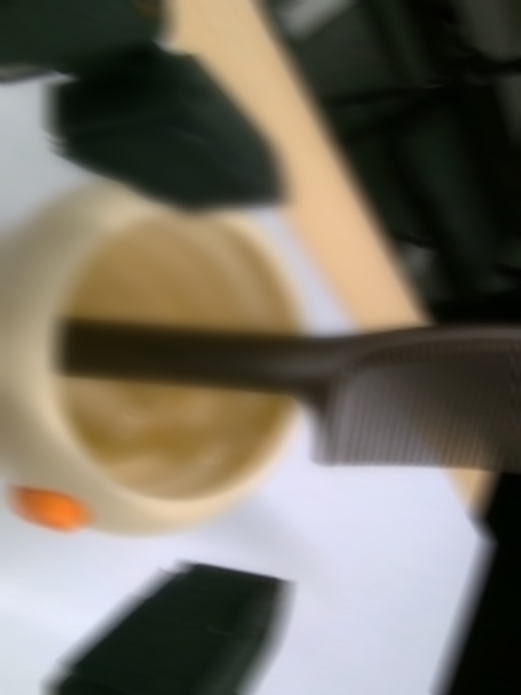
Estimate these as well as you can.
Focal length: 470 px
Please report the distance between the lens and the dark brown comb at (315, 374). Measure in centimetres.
approx. 11.8 cm

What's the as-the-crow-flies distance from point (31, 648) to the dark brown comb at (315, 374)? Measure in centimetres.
approx. 17.7 cm

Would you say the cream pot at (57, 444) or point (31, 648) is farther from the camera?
point (31, 648)

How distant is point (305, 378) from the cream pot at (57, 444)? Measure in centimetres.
approx. 6.0 cm

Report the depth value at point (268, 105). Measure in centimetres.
approx. 30.4 cm

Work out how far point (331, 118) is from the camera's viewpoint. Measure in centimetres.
approx. 128.6 cm

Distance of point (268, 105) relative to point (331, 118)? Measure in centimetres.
approx. 110.2 cm

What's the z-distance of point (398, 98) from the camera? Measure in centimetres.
approx. 131.0 cm

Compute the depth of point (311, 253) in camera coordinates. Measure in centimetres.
approx. 33.1 cm

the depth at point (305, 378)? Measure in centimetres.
approx. 11.8 cm

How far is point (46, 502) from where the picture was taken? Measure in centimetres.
approx. 11.0 cm

